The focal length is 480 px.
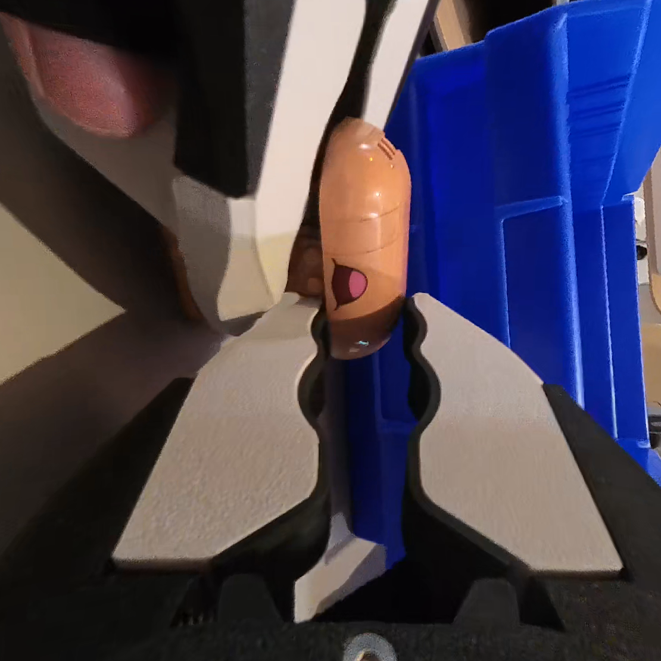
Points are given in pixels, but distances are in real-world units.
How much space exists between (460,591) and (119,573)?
0.048 m

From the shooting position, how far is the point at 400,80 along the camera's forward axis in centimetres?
12.7

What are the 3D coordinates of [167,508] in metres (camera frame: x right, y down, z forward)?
(-0.023, 0.026, 0.072)

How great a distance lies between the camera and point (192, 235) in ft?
0.309

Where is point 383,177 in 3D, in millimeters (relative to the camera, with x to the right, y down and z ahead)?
(13, -34, 107)

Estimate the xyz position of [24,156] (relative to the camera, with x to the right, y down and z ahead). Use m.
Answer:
(-0.067, -0.039, 0.114)

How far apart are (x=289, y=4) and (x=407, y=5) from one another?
53 millimetres

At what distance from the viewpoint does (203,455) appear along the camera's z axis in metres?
0.080

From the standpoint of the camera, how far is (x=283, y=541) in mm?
70

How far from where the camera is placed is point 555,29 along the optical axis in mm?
152

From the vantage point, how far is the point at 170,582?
0.206 ft

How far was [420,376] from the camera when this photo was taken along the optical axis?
0.100m

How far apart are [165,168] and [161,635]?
0.255 ft

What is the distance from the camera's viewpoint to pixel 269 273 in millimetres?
105

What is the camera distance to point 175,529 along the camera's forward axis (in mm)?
69
